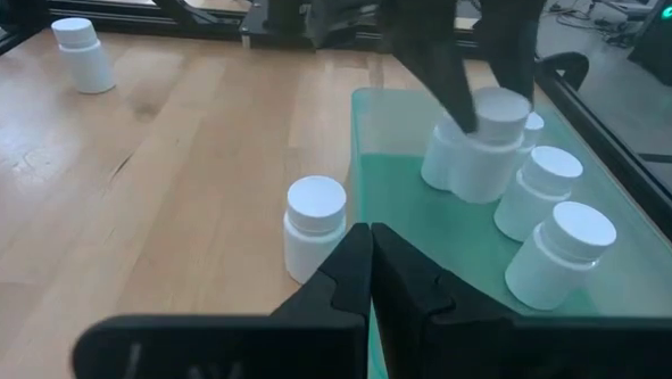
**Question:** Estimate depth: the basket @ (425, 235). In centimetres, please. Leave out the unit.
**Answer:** 29.3

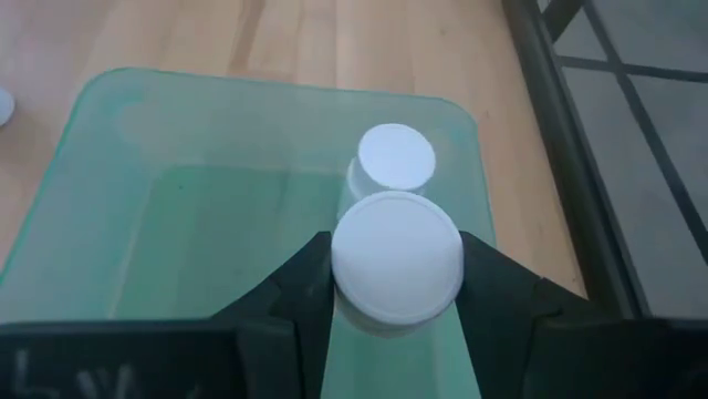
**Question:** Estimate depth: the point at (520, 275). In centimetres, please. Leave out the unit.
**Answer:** 7.6

